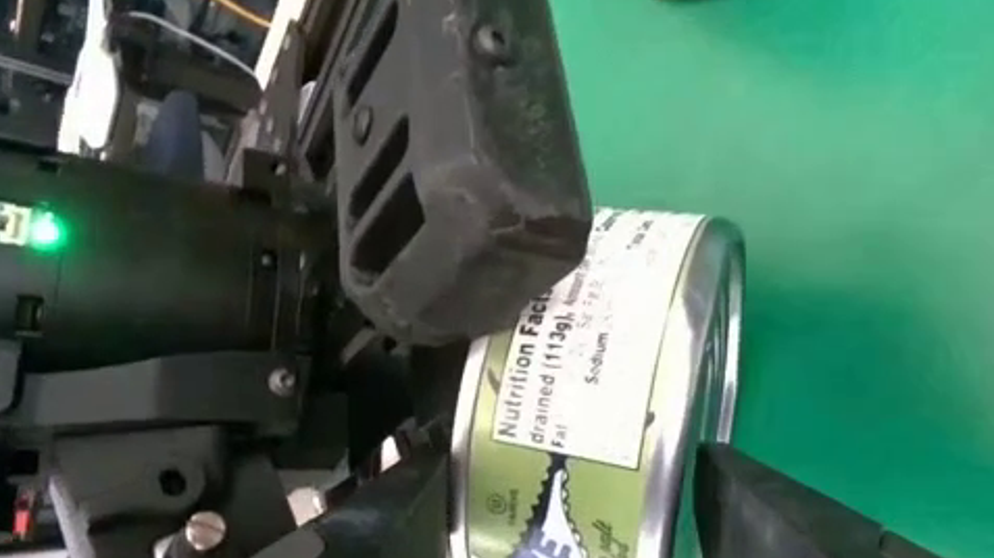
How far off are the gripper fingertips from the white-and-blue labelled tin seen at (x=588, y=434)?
1.3 cm

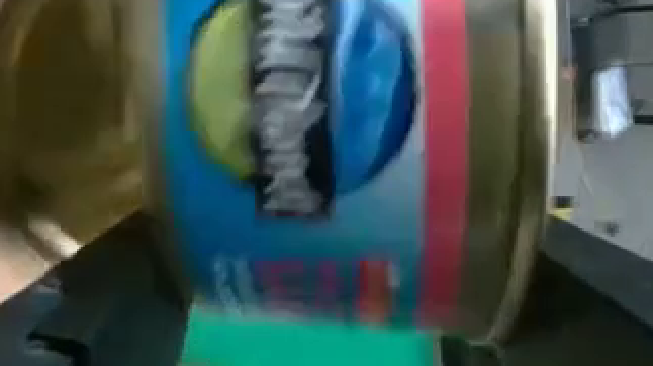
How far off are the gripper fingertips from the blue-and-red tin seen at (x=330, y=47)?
4.5 cm

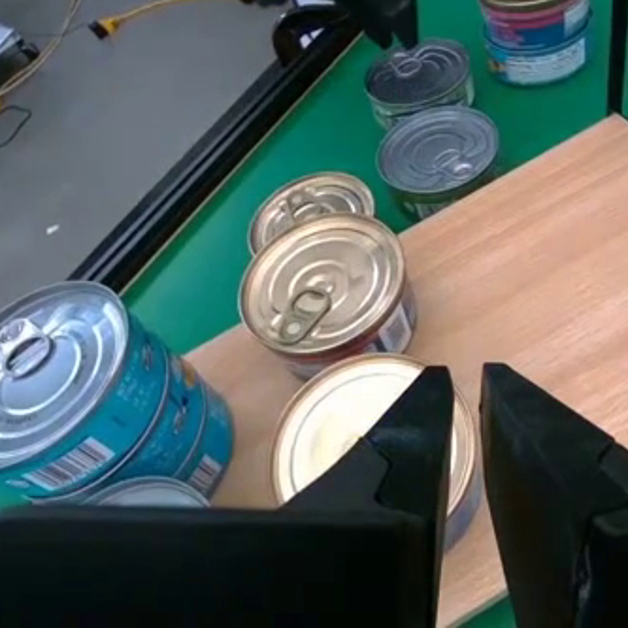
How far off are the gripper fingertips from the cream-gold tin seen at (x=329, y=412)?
15.5 cm

